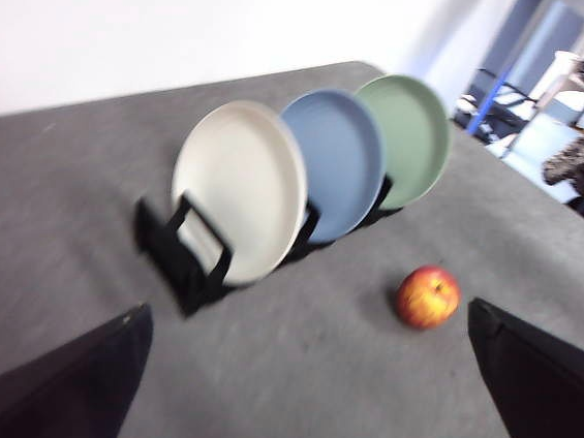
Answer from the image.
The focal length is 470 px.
Question: What distance separates the red-and-yellow apple at column 427, row 296 from the camera (millimetres)?
Answer: 563

Question: Guess how far the yellow plate at column 240, row 189 is from the lens. Report lengths in millimetres.
Answer: 574

Question: Tell me how far into the scene the pale green plate at column 407, row 137 sits, measured from the camera. Report lengths in millimetres.
Answer: 706

Question: Is the blue plate at column 334, row 161 located more distant from the camera compared to the black plate rack at column 175, row 250?
Answer: Yes.

Question: Farther one, point column 309, row 427 or point column 268, row 239?
Answer: point column 268, row 239

Question: Of the two, point column 340, row 124 and point column 285, row 197, which is closest to the camera?
Answer: point column 285, row 197

